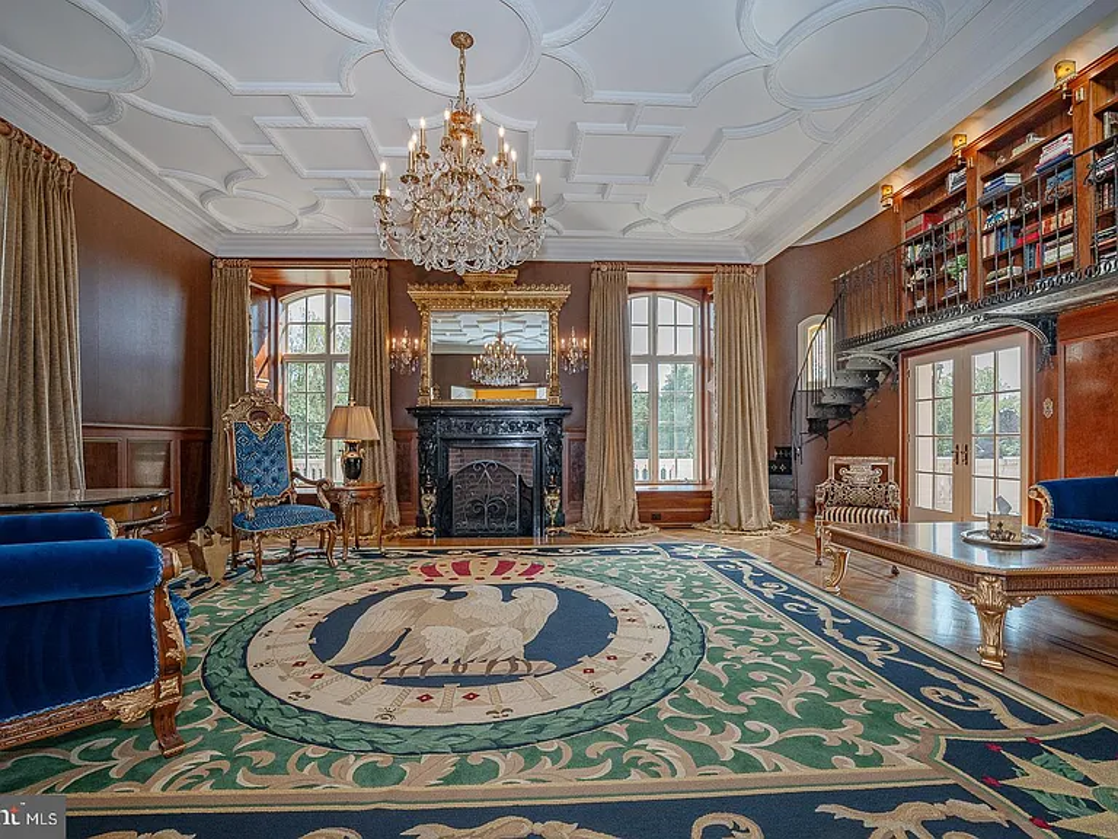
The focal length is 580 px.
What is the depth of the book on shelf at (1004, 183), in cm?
514.1
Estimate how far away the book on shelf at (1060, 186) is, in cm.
454.7
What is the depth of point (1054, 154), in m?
4.613
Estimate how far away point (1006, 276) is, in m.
5.125
